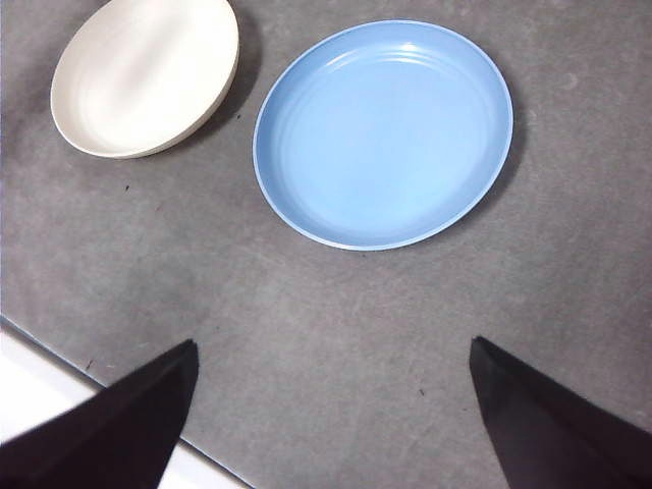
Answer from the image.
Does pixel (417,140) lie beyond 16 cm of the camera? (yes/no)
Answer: Yes.
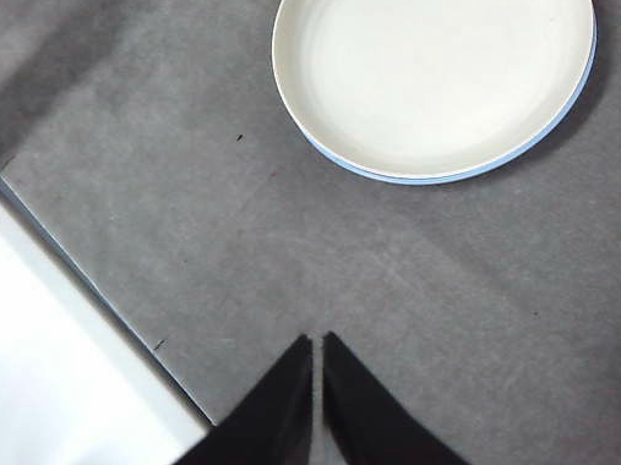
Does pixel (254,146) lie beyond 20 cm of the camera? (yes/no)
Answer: Yes.
